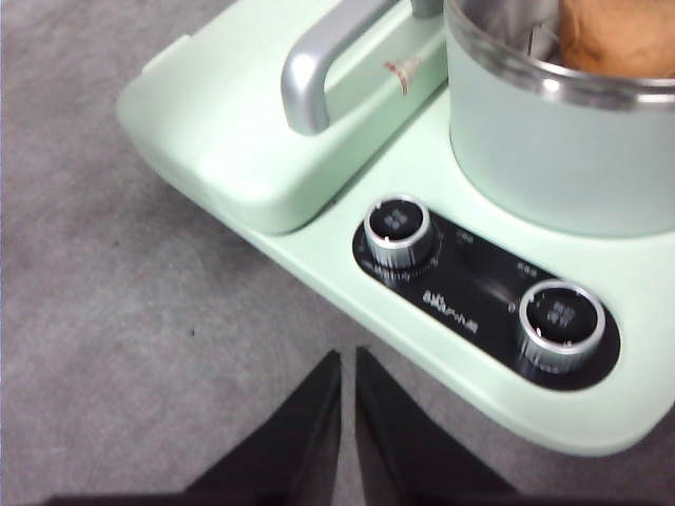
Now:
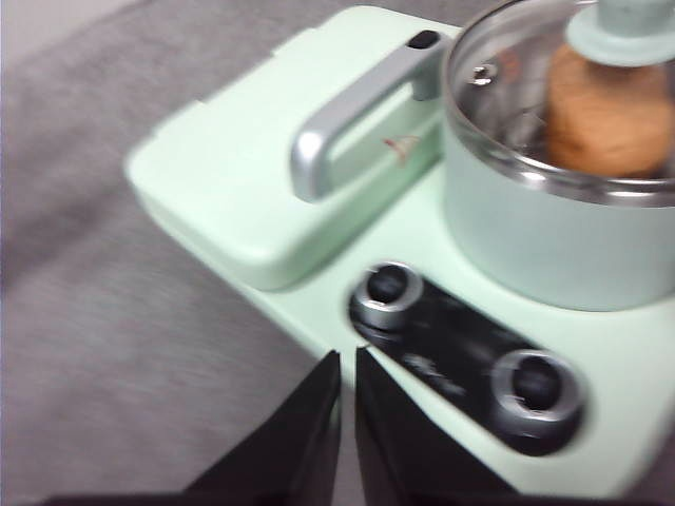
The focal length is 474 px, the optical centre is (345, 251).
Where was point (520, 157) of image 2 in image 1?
[537, 63]
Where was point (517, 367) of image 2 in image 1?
[539, 300]
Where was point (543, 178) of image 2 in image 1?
[563, 87]
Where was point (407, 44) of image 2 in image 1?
out of view
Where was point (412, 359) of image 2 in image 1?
[427, 299]
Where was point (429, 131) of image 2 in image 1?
[434, 51]
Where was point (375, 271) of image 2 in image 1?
[383, 207]
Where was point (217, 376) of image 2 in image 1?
[225, 324]
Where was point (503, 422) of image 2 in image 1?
[526, 358]
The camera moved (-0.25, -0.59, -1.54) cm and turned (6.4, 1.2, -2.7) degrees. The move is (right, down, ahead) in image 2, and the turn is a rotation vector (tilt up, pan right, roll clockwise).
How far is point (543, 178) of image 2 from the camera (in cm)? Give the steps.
In image 1: (563, 87)
Lens distortion: small
Without the rotation = (563, 87) rotated by (-6.4, -1.2, 2.7) degrees = (551, 155)
Disparity in y = 155 - 178 = -23 px
Pixels from centre = 155 - 251 = -96 px
Depth = (focal length · move down - pixels from centre · move ahead) / disparity = (474 · (-0.59) - (-96) · (-1.54)) / (-23) = (-279.66 - 147.84) / (-23) = -427.5 / (-23) = 18.6 cm
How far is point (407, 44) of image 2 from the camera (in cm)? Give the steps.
In image 1: out of view, so can't triangulate
Estimated depth ≈ 29.4 cm
